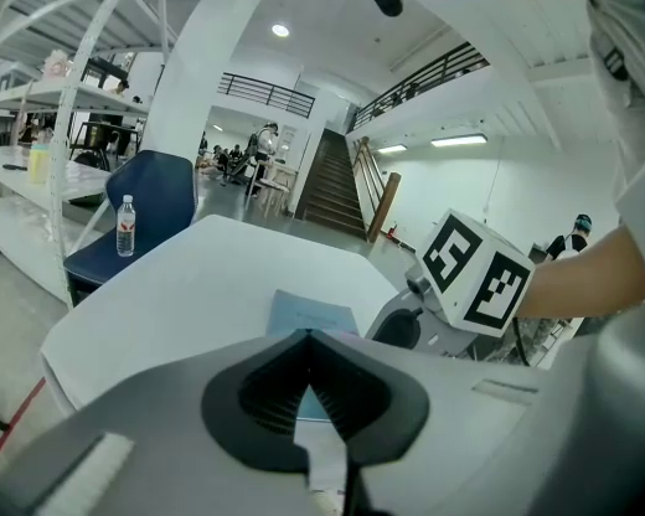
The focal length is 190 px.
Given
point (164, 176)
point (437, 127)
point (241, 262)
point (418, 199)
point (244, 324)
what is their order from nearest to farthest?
1. point (244, 324)
2. point (241, 262)
3. point (164, 176)
4. point (437, 127)
5. point (418, 199)

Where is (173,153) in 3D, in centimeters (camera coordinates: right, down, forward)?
(-71.1, -49.0, 64.9)

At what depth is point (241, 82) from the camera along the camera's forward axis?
3597 mm

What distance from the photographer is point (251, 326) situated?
23.4 cm

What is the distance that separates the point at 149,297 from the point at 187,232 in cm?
25.1

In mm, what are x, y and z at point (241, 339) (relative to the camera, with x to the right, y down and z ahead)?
(-96, 101, 208)

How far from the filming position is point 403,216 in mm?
3756

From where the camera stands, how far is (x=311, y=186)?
8.728 feet

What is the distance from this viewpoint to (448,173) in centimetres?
289.4

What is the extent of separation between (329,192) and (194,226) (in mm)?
3091

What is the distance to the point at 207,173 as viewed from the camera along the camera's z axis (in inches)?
138.67

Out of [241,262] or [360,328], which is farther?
[241,262]

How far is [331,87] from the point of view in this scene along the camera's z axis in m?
3.960

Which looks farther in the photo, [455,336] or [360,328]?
[360,328]

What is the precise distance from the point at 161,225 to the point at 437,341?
90.8 centimetres

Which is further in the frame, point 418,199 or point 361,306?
point 418,199

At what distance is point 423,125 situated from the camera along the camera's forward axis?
2.761 meters

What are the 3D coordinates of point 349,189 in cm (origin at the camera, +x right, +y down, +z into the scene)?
(54.2, -135.3, 353.5)

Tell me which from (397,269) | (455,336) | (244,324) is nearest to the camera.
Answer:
(455,336)

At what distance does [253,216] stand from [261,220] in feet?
0.389

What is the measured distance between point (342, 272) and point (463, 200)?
10.515 ft

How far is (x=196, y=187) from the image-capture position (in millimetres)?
683

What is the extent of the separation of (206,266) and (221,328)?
15.3 cm
